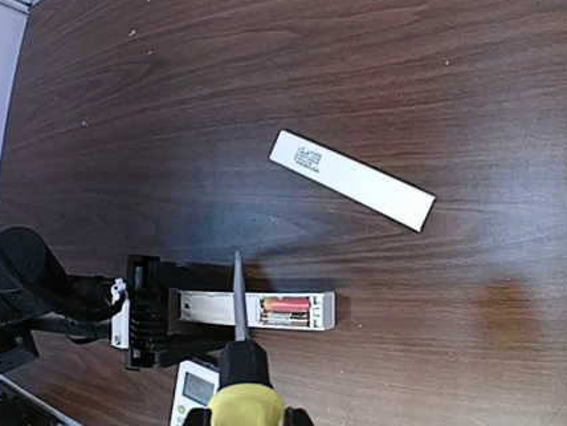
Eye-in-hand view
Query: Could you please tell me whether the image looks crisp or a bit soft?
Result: A bit soft
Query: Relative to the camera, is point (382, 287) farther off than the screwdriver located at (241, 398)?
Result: Yes.
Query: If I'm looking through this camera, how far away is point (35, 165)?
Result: About 0.627 m.
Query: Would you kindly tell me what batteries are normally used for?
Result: Powering electronic devices
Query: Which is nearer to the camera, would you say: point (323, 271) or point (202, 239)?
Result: Point (323, 271).
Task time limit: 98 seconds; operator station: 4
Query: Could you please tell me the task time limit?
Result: The task time limit is 98 seconds.
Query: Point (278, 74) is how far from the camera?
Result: About 0.415 m.
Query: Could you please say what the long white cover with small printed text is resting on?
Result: A dark wood-grain surface
